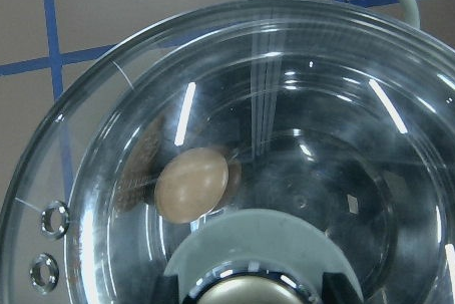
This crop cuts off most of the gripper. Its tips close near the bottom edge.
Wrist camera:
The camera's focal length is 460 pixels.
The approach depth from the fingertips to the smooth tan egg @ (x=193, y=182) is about 14.4 cm.
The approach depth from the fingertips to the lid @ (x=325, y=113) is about 11.2 cm.
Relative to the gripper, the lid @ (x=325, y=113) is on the right.
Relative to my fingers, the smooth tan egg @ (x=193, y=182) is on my left.
